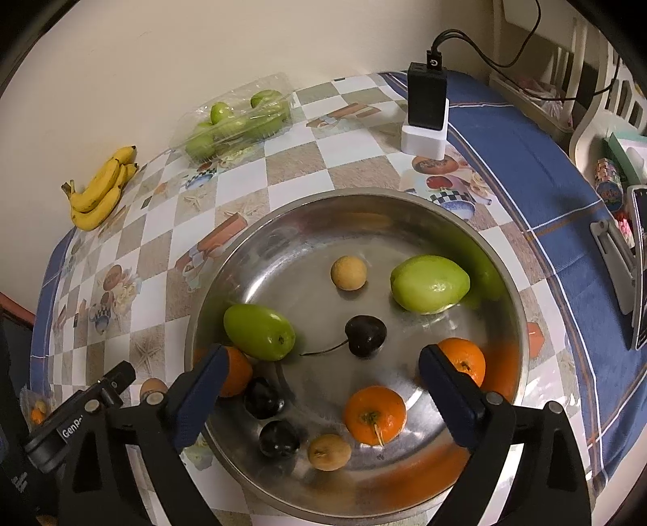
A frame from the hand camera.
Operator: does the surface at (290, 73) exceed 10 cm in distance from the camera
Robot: Yes
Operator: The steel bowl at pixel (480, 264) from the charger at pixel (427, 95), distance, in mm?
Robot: 165 mm
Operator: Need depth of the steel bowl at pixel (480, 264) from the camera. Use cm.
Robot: 14.8 cm
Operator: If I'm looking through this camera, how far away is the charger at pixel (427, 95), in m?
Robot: 0.172 m
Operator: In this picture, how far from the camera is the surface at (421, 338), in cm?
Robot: 16.1 cm
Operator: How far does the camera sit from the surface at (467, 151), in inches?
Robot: 8.8 in
